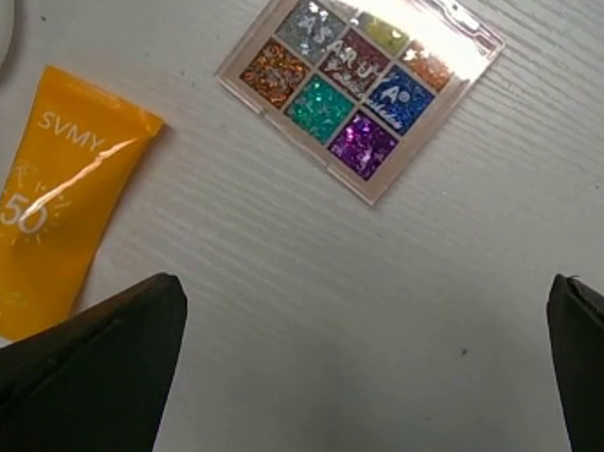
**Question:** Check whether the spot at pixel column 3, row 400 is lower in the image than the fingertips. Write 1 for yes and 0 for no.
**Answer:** 1

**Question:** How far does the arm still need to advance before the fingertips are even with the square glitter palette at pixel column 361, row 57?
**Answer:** Approx. 10.9 centimeters

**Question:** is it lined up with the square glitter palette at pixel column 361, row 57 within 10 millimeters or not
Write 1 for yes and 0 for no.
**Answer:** 0

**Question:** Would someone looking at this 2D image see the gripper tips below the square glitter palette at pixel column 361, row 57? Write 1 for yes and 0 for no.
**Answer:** 1

